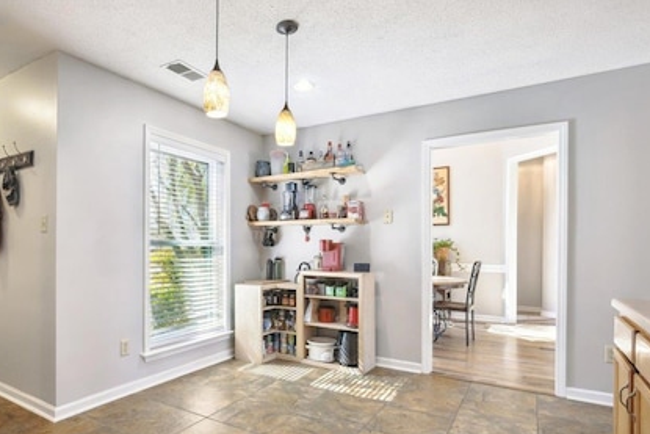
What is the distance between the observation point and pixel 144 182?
10.3 feet

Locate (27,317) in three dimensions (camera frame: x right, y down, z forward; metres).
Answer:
(-2.17, 0.72, 2.57)

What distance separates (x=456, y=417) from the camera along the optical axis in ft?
9.36

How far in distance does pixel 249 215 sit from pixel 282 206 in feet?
1.26

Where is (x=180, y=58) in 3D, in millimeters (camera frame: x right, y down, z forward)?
(-1044, -1117, 2815)

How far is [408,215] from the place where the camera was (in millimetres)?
4017

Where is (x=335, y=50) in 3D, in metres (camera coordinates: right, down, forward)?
(0.04, -1.12, 2.89)

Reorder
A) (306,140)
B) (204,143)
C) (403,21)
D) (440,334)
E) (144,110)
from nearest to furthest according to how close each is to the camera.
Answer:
(403,21)
(144,110)
(204,143)
(306,140)
(440,334)

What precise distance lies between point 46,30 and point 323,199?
2.84 meters

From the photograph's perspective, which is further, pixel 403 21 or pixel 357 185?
pixel 357 185

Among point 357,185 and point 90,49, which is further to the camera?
point 357,185

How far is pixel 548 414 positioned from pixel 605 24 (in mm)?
2531

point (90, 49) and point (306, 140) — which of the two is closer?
point (90, 49)

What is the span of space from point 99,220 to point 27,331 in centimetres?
96

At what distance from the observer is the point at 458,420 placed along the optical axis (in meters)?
2.80

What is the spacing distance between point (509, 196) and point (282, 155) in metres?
4.13

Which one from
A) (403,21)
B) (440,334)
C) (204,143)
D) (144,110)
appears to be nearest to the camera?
(403,21)

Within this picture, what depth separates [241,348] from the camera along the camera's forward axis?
157 inches

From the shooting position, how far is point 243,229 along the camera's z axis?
4.37 metres

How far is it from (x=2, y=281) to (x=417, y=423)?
3.24 m

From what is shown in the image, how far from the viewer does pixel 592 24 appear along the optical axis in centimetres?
280

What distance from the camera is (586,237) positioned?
3.50 m

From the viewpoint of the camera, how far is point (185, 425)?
243 centimetres
